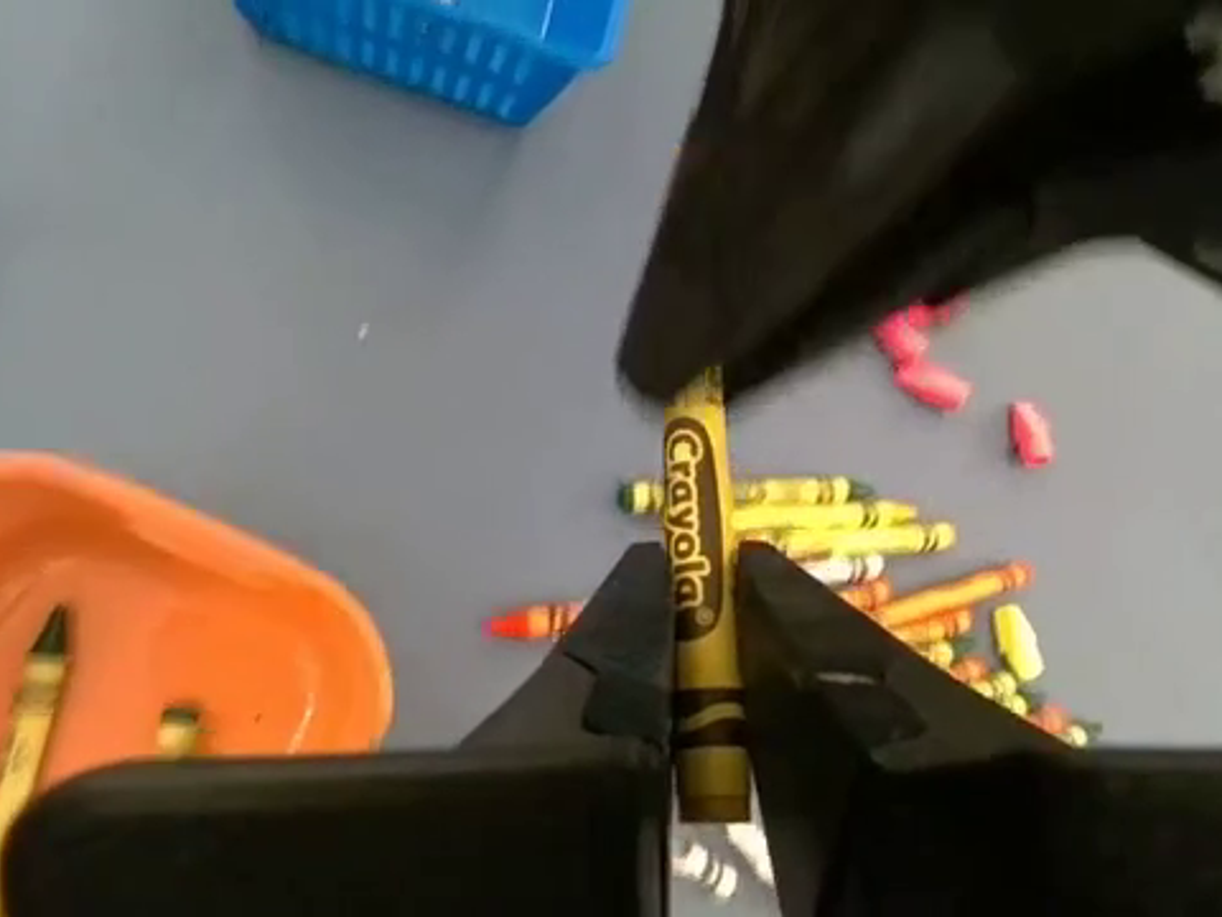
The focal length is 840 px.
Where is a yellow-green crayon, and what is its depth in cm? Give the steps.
Pixel: (701, 538)
Edges: (691, 386), (714, 821)
Size in pixels = sqrt((714 - 691)**2 + (821 - 386)**2) = 436 px
Physical size ~ 5.3 cm
Depth = focal length * physical size / size in pixels = 840 * 5.3 / 436 = 10.2 cm
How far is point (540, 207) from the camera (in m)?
0.27
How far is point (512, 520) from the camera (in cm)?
24.7
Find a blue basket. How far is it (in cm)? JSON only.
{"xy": [490, 54], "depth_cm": 22.6}
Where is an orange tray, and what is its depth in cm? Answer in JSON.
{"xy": [3, 533], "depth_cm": 18.4}
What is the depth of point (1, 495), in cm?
16.6
